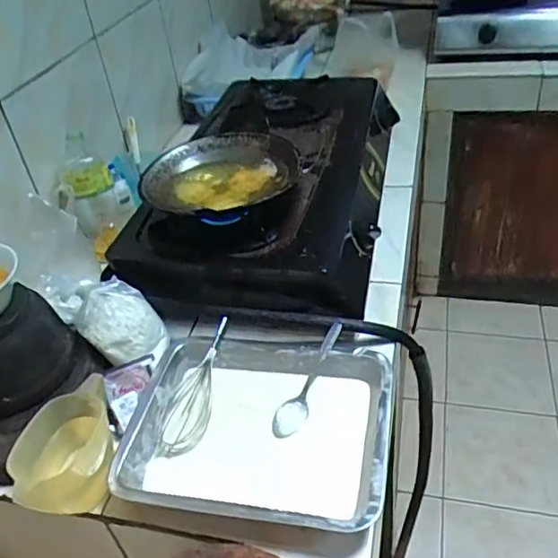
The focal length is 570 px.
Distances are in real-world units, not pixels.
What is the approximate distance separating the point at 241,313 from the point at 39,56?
51.3 cm

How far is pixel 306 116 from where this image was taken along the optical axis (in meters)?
1.075

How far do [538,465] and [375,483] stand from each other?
1021 mm

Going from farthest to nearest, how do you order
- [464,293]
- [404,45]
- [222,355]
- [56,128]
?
1. [464,293]
2. [404,45]
3. [56,128]
4. [222,355]

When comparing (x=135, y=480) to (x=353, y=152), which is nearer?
(x=135, y=480)

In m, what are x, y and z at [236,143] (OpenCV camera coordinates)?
(-0.067, -0.213, 0.894)

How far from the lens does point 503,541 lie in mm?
1305

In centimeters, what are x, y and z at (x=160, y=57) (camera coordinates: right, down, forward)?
(-25.6, -47.6, 122.1)

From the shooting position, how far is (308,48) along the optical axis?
1.612 meters

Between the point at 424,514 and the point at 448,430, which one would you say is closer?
the point at 424,514

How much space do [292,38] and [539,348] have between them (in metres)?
1.155

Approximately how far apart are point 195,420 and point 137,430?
0.068 meters

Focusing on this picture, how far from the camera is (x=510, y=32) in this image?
1.487 m

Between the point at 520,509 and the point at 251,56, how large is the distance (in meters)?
1.334

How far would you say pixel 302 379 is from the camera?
28.85 inches

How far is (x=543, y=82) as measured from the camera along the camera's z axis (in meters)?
1.445

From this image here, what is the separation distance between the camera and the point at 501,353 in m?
1.707

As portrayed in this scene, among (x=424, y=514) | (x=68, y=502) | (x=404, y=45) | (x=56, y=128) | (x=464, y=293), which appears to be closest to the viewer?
(x=68, y=502)

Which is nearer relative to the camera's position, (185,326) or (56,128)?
(185,326)

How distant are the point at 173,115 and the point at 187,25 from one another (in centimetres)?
21.7

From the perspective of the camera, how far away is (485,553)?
1290mm

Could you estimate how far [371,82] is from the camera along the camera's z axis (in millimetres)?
1168

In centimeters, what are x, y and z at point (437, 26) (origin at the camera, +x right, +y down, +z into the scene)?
(42.9, -68.4, 153.7)
